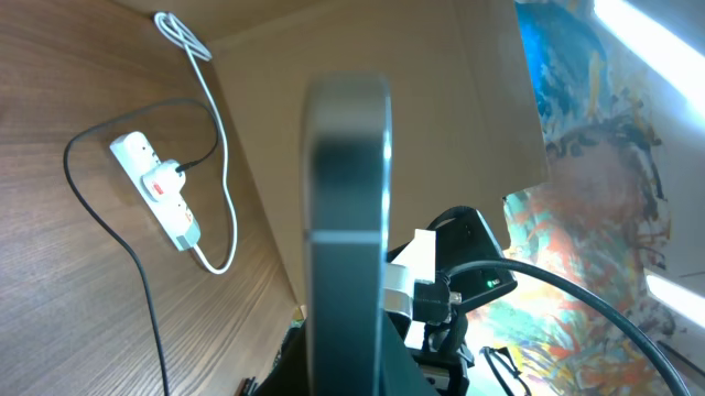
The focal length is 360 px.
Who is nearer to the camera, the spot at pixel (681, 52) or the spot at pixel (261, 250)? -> the spot at pixel (261, 250)
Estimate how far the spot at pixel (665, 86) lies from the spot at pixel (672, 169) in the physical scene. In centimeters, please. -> about 53 cm
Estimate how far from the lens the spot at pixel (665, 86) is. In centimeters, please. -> about 217 cm
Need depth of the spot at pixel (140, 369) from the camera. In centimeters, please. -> about 46 cm
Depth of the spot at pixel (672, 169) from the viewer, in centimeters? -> about 227 cm
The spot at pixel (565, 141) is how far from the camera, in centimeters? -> about 230 cm
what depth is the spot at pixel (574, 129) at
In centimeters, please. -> about 228 cm
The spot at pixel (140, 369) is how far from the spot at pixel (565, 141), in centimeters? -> about 255 cm
